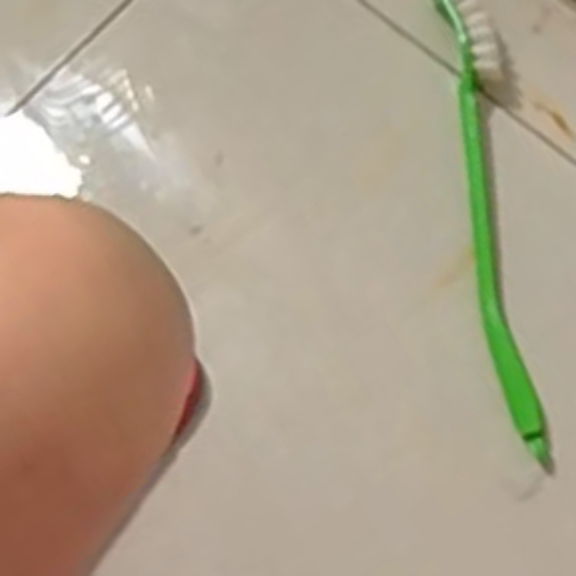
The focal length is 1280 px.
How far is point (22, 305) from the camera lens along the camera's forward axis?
34.8 centimetres

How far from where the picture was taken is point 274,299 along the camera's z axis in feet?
2.743

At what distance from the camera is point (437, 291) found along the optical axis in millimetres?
827

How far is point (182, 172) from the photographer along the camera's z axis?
86.5 centimetres

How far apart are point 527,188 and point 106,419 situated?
54.3 cm

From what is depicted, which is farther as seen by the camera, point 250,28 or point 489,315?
point 250,28

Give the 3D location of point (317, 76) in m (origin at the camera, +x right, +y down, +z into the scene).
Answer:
(0.021, -0.147, 0.886)

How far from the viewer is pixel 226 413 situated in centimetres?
81.5

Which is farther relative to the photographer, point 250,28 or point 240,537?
point 250,28

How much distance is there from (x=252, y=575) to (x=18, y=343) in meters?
0.477

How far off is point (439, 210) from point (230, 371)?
17.3 cm

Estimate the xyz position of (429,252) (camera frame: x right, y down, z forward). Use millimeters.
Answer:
(93, -24, 835)

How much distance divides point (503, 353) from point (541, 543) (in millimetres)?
119

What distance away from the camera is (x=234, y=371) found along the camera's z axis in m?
0.821

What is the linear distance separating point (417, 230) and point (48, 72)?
28.5 cm

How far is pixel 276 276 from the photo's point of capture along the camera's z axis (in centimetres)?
84.0

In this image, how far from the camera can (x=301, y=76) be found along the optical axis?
88.6cm

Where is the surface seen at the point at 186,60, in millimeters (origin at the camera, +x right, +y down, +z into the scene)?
(-71, -159, 898)

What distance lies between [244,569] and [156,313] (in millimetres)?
440

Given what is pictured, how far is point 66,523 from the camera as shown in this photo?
1.192 feet
